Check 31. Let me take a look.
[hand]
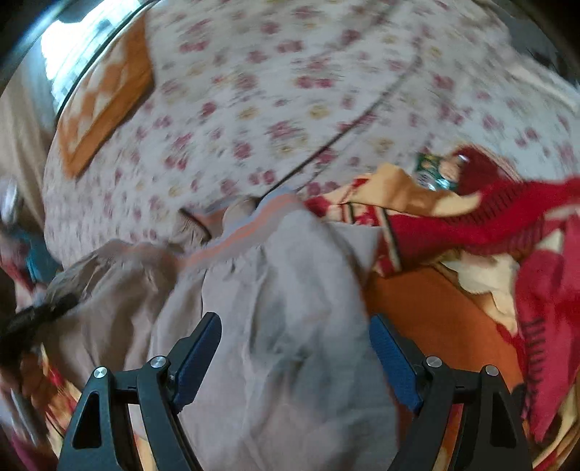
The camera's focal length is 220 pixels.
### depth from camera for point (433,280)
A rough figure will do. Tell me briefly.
0.16 m.

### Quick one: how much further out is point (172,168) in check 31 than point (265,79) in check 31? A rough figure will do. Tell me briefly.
Roughly 0.07 m farther from the camera.

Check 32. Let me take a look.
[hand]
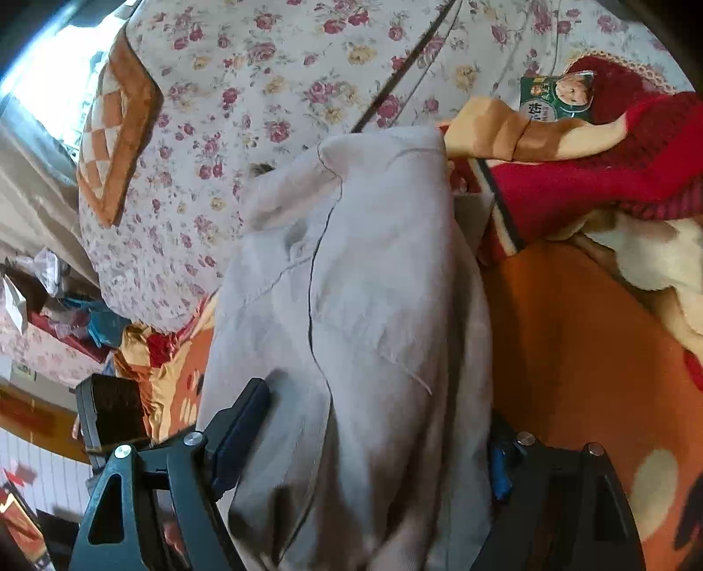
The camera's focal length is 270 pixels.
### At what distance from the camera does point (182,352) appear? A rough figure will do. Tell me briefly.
Roughly 0.52 m.

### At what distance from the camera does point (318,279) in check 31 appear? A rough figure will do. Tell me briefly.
Estimated at 0.16 m.

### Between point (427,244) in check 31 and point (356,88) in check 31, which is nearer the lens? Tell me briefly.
That would be point (427,244) in check 31.

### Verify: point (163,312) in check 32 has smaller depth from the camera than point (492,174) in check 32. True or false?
false

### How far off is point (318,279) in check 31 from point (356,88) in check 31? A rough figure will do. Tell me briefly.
Somewhere around 0.26 m.

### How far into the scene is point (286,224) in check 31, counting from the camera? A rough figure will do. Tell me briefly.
0.21 m or so.

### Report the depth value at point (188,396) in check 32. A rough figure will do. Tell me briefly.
I'd say 0.37 m.

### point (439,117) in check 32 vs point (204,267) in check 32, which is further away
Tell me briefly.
point (204,267) in check 32

